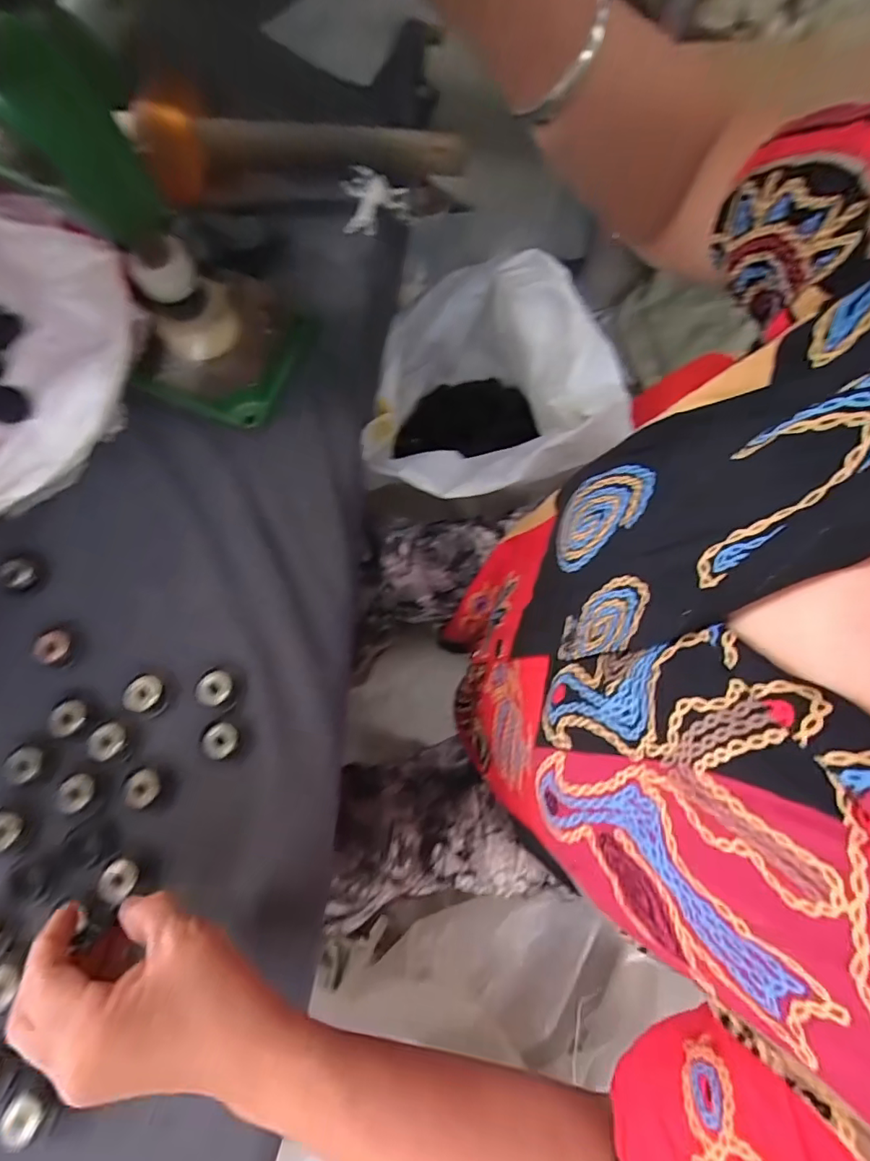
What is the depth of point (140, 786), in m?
0.346
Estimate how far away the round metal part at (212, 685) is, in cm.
36.3
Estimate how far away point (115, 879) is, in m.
0.330
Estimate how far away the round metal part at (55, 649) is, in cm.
37.1
